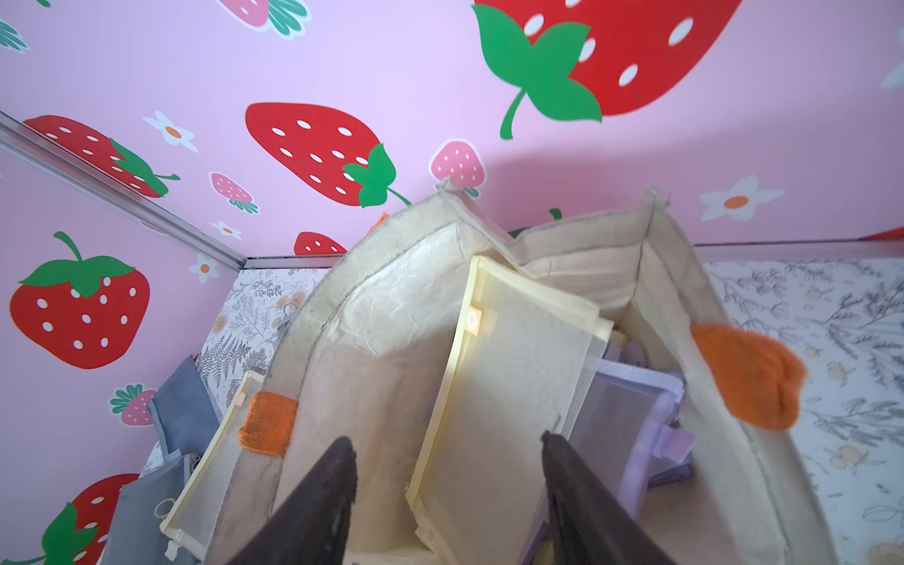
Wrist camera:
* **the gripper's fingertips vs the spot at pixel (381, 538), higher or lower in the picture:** higher
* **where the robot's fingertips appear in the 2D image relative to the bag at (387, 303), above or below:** below
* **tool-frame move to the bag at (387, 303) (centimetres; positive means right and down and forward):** [-5.8, 6.4, 19.1]
